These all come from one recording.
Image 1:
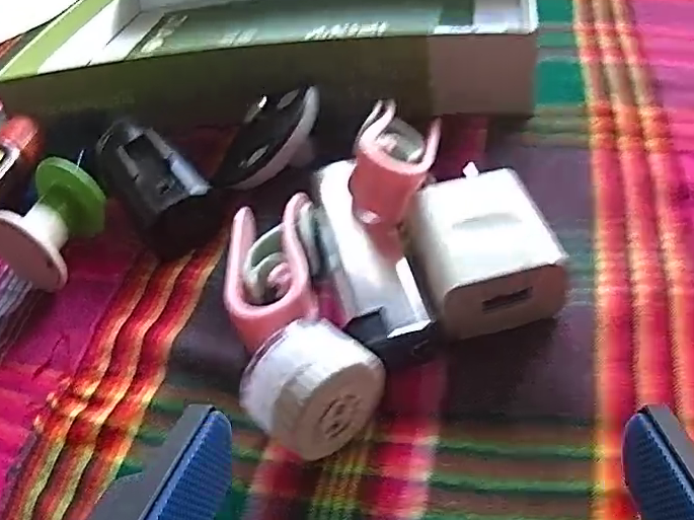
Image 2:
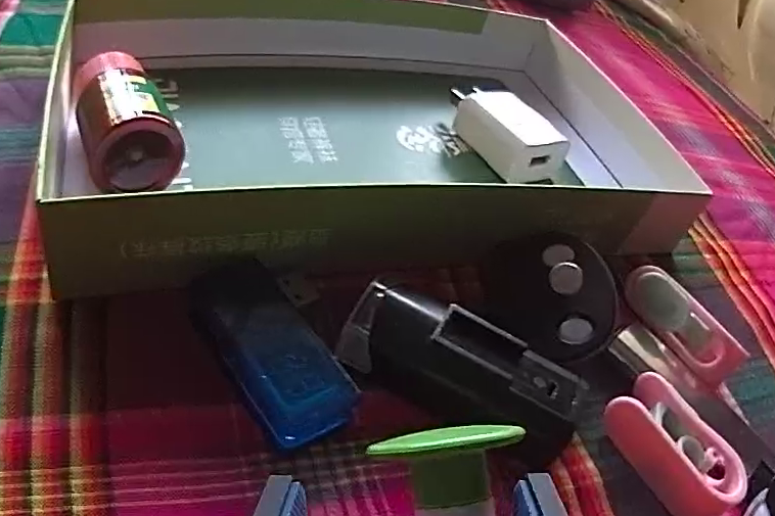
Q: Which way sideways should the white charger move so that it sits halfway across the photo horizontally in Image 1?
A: Left
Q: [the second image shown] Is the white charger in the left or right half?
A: Right
